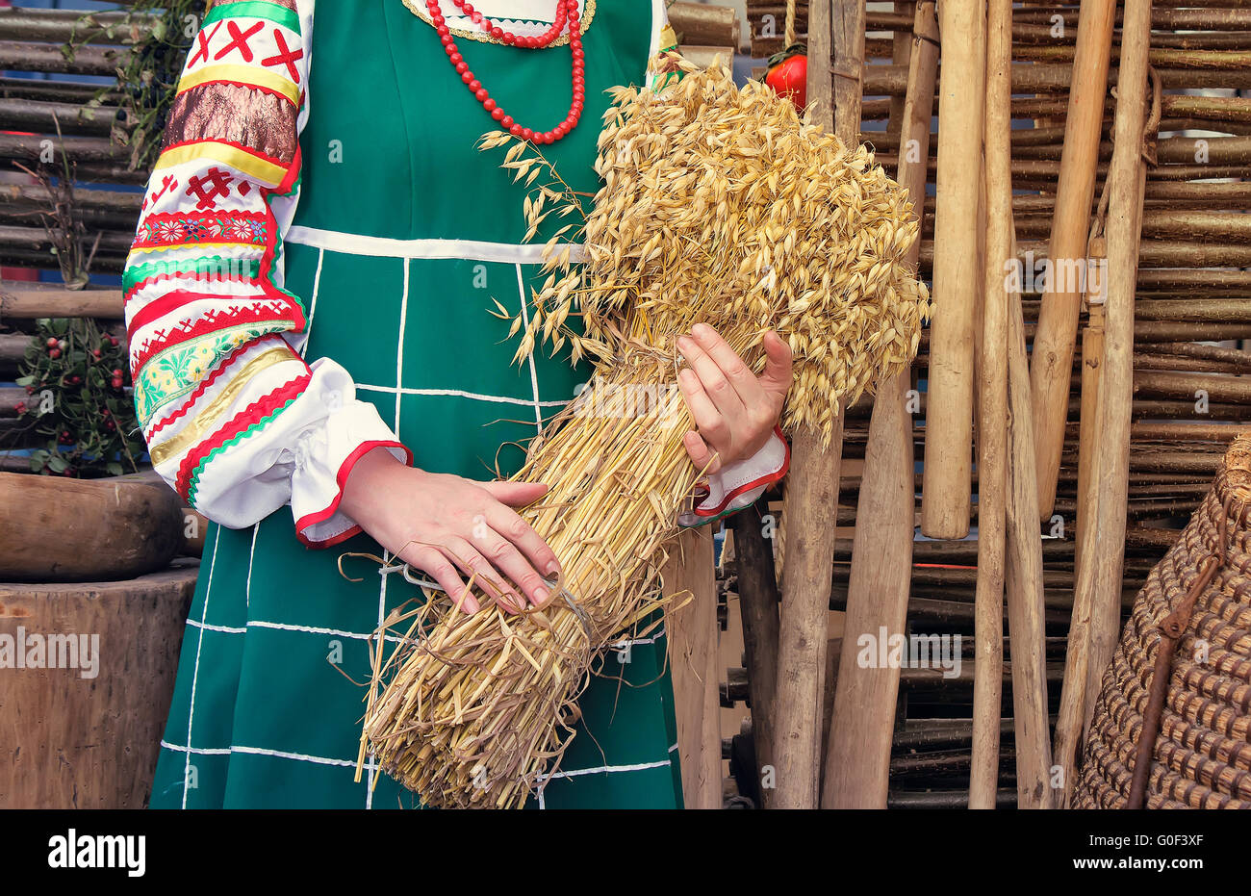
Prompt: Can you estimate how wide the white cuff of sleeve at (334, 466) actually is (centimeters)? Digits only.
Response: 12.3

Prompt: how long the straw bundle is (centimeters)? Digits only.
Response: 61.9

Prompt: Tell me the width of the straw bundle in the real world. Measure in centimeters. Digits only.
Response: 26.3

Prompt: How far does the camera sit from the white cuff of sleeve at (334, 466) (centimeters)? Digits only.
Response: 101.4

